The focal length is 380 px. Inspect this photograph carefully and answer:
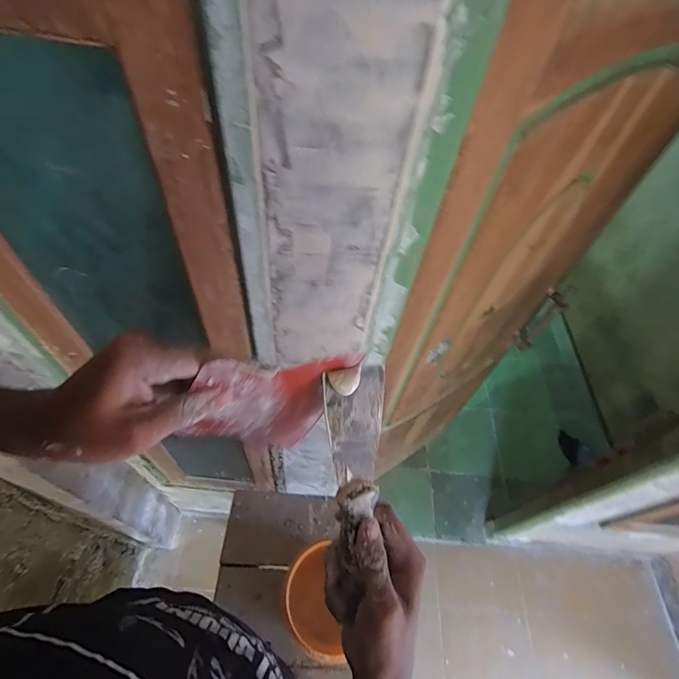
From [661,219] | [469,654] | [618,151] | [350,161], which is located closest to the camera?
[350,161]

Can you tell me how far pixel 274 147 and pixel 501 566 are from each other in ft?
6.721

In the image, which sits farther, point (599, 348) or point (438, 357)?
point (599, 348)

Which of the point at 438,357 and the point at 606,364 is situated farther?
the point at 606,364

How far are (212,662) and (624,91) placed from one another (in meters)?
0.869

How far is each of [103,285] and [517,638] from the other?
2.206m

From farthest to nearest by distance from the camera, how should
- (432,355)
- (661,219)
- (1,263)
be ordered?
(661,219)
(432,355)
(1,263)

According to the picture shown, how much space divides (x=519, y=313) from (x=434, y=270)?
69.7 centimetres

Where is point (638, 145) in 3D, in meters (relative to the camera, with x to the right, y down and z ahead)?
(0.598, -0.387, 0.757)

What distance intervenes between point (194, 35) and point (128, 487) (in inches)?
54.50

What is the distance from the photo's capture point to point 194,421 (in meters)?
0.236

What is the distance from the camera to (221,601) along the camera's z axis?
0.741 metres

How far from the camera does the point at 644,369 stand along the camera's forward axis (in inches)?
74.24

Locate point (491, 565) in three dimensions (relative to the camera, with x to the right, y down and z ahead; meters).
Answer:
(0.716, 1.061, 1.783)

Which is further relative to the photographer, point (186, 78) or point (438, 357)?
point (438, 357)

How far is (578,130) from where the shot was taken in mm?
590

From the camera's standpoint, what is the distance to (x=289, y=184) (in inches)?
16.03

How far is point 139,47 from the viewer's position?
0.322 m

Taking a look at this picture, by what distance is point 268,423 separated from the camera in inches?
11.51

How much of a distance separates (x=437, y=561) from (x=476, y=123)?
2.024 m

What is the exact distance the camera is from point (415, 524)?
1.866 meters

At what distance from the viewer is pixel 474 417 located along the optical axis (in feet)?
6.798

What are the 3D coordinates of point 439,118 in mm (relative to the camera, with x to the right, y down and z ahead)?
(92, -204, 349)
